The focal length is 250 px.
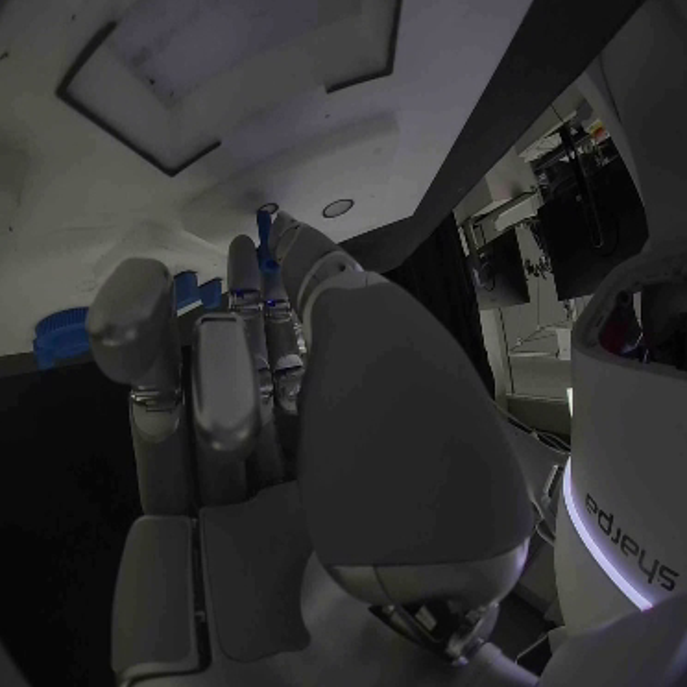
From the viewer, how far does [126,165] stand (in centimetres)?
5.6

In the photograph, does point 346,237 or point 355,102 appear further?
point 346,237

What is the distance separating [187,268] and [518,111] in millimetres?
236

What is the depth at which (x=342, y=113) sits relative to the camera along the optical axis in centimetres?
8.4

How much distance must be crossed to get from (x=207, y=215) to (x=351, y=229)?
0.469 ft

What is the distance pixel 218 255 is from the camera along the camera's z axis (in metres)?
0.152

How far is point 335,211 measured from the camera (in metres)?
0.157

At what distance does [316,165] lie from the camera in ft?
0.332

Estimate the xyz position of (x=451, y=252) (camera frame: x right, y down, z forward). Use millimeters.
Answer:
(662, -438, 1389)

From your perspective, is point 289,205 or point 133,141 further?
point 289,205

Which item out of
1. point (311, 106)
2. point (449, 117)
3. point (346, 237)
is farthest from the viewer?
point (346, 237)

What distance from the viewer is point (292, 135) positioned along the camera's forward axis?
86 millimetres

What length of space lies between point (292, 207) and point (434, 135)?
0.090m

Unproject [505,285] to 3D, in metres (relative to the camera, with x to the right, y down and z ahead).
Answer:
(1.016, -0.281, 1.355)

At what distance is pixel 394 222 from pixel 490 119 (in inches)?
6.11

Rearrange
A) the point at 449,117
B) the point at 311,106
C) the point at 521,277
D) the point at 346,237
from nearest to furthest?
the point at 311,106
the point at 449,117
the point at 346,237
the point at 521,277

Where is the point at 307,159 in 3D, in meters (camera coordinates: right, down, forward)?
(-0.015, -0.064, 0.095)

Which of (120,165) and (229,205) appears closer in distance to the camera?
(120,165)

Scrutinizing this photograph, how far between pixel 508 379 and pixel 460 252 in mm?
3445

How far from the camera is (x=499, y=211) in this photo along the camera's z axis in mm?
1359

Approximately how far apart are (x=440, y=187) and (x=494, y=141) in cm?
6.8

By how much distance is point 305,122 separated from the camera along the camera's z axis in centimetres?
8.2

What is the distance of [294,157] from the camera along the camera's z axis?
0.305 ft
